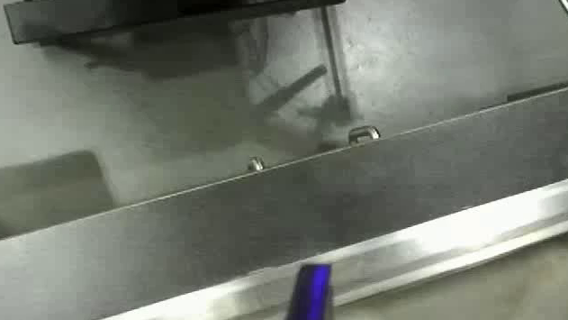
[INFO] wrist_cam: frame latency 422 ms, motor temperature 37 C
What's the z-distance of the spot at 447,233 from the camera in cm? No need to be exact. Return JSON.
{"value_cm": 40}
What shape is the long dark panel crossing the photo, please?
It is a long, straight, flat strip.
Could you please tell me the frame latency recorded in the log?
422 ms
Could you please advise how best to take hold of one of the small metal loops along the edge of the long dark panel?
Hook or pinch it gently.
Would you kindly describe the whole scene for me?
A long dark grey panel with a bright, shiny edge runs diagonally across the view, with two small metal loops along its far side. Beyond it is a smooth greyish surface with shadows or reflections, and a dark object lies along the top. A narrow blue and black piece points in from the bottom.
